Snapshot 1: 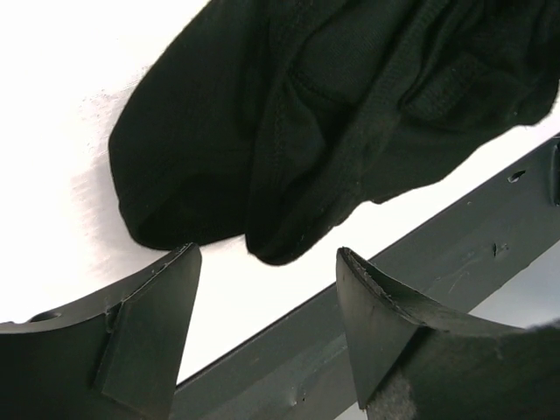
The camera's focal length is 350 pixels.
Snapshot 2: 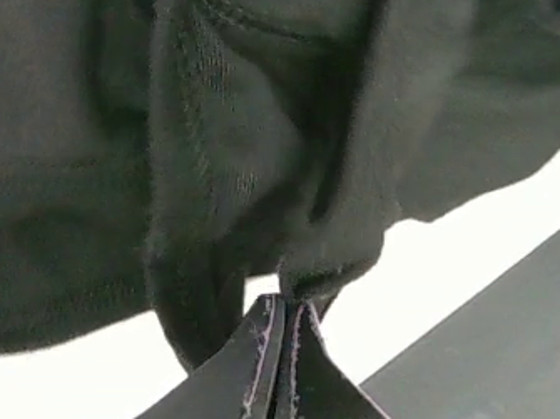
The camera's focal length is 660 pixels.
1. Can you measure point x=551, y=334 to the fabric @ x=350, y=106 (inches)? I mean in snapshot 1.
4.5in
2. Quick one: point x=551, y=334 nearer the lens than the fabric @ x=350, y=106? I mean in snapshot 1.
Yes
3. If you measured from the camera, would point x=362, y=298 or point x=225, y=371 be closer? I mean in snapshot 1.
Point x=362, y=298
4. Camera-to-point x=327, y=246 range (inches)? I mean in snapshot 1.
9.1in
